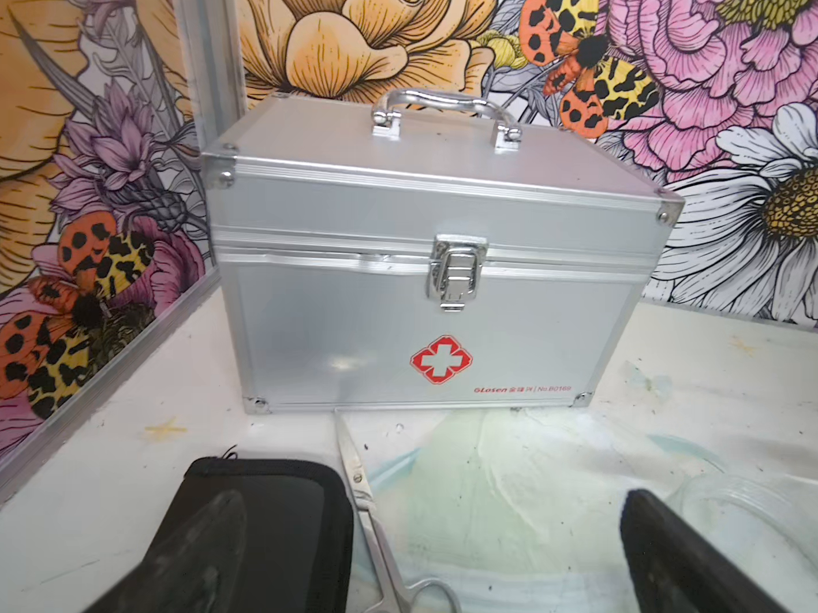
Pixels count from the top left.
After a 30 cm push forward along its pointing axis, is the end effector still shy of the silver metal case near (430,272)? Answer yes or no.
no
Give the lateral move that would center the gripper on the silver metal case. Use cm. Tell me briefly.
Something like 0.5 cm to the left.
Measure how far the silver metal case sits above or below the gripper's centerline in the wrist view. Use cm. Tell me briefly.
0.5 cm up in the tool frame.
